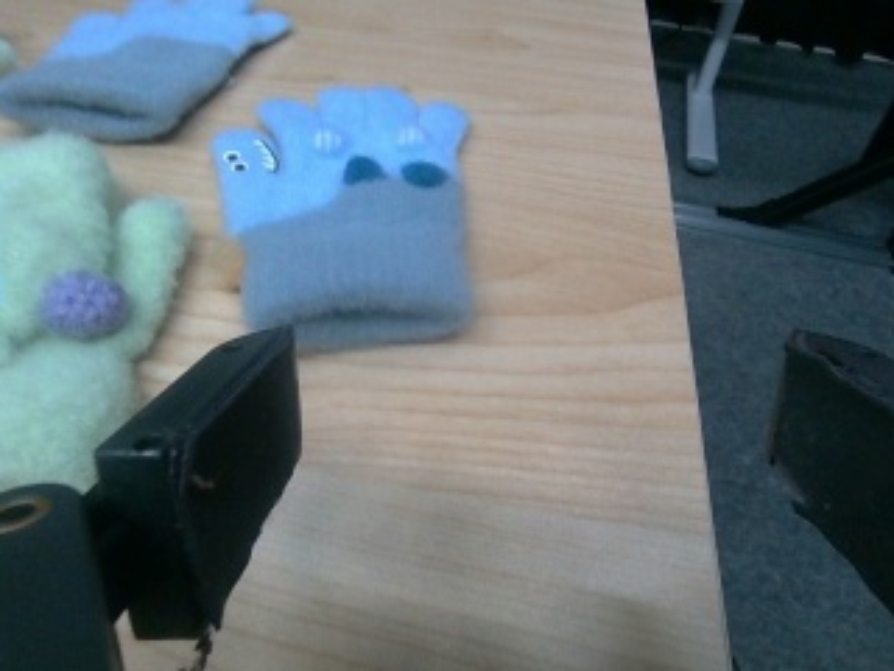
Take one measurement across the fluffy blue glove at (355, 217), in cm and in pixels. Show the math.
Physical size ≈ 6.9 cm
Edge pixels: (226, 219), (463, 216)
Apparent size = √((463 − 226)² + (219 − 216)²) = 237 px
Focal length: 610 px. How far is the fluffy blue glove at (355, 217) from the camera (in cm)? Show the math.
Distance = focal length × physical size / apparent size = 610 × 6.9 / 237 = 17.8 cm
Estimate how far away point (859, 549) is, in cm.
7.3
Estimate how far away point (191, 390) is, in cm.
7.2
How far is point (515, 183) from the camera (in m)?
0.21
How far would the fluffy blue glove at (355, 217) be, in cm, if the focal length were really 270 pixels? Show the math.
Distance = focal length × physical size / apparent size = 270 × 6.9 / 237 = 7.9 cm
